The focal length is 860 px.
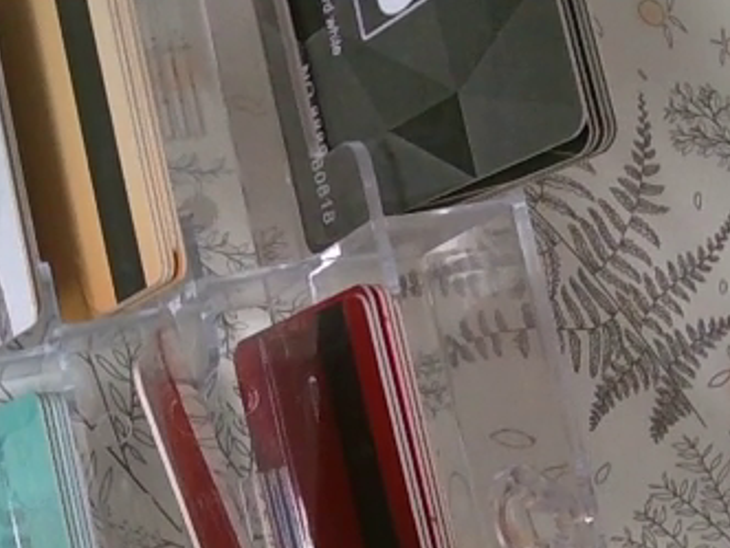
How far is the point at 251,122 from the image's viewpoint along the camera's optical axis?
8.79 inches

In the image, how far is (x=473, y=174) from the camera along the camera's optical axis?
12.5 cm

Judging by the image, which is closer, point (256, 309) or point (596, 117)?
point (596, 117)

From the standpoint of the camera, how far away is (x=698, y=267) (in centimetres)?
24.7

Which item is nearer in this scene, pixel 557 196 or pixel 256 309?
pixel 256 309

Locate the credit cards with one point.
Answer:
[432, 3]

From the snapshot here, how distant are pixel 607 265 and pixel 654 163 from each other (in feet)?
0.11

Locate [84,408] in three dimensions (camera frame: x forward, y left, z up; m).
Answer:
(0.199, 0.066, -0.032)

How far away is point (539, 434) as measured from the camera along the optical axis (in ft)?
0.74

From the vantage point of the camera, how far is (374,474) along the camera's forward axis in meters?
0.10

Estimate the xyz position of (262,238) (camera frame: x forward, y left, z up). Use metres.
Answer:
(0.218, 0.026, 0.009)

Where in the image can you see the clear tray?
[520, 267]

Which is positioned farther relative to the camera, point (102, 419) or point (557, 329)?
point (557, 329)

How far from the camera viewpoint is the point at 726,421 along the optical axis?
0.787 feet

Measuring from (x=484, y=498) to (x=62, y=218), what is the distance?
4.95 inches

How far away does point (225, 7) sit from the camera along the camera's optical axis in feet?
0.75

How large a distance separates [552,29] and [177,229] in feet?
0.21

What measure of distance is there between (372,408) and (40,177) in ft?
0.30

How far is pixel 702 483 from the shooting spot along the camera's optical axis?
23.4 centimetres
